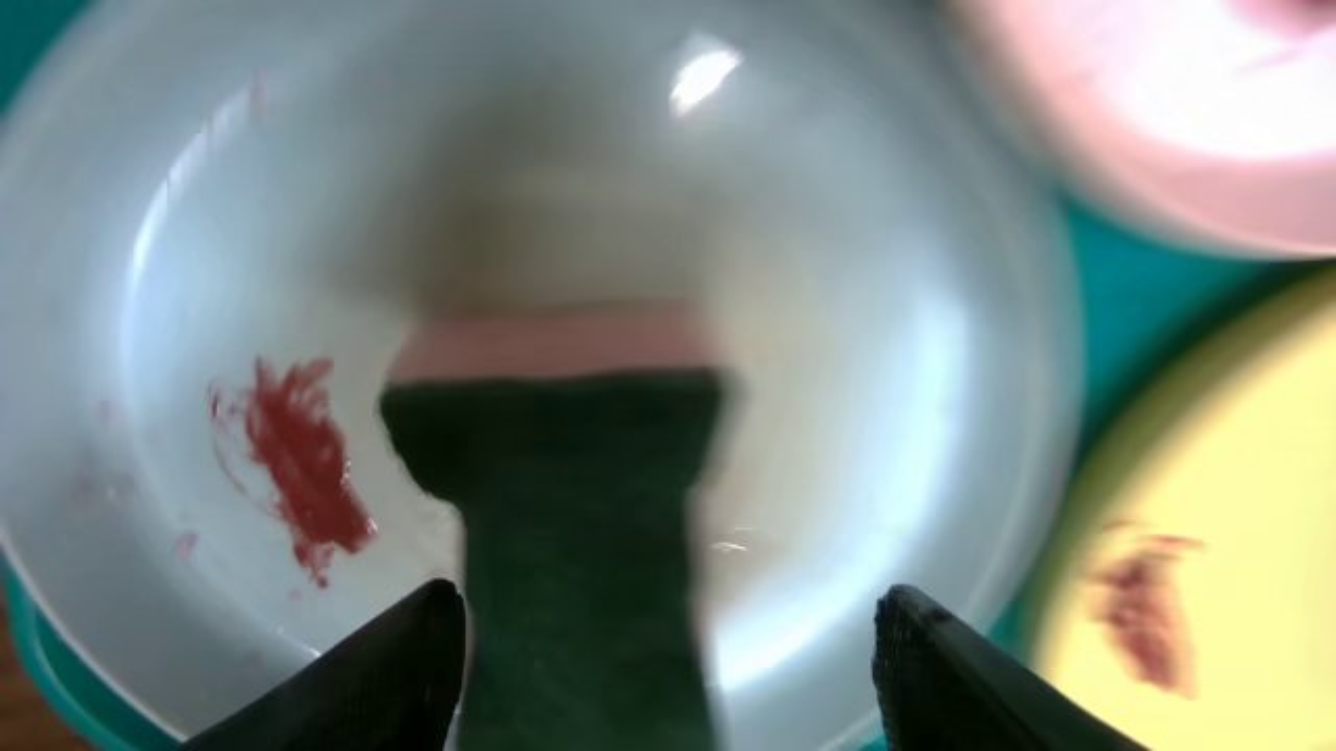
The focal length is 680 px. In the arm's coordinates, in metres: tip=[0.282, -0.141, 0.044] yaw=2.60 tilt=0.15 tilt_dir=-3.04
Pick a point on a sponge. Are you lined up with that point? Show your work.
Sponge: at (575, 545)
Spot straight below the gripper: (652, 550)
Error right in the picture: about -0.013 m
Error up in the picture: about 0.002 m
Picture right, in the arm's axes = (cos(yaw), sin(yaw)) = (cos(2.60), sin(2.60)) = (-0.857, 0.516)
Picture up, in the arm's axes = (-sin(yaw), cos(yaw)) = (-0.516, -0.857)
Move = error right * picture right + error up * picture up = -0.013 * (-0.857, 0.516) + 0.002 * (-0.516, -0.857) = (0.010, -0.008) m
Goal = tip + move = (0.282, -0.141) + (0.010, -0.008) = (0.292, -0.149) m
Length of the move = sqrt(0.010^2 + (-0.008)^2) = 0.013 m
Lined up (within 0.02 m)? 0.013 < 0.02, so yes
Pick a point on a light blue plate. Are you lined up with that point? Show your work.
Light blue plate: at (877, 376)
Spot straight below the gripper: (652, 550)
Error right in the picture: about 0.049 m
Error up in the picture: about 0.015 m
Picture right, in the arm's axes = (cos(yaw), sin(yaw)) = (cos(2.60), sin(2.60)) = (-0.857, 0.516)
Picture up, in the arm's axes = (-sin(yaw), cos(yaw)) = (-0.516, -0.857)
Move = error right * picture right + error up * picture up = 0.049 * (-0.857, 0.516) + 0.015 * (-0.516, -0.857) = (-0.050, 0.012) m
Goal = tip + move = (0.282, -0.141) + (-0.050, 0.012) = (0.232, -0.129) m
Length of the move = sqrt((-0.050)^2 + 0.012^2) = 0.051 m
Lined up (within 0.02 m)? 0.051 >= 0.02, so no
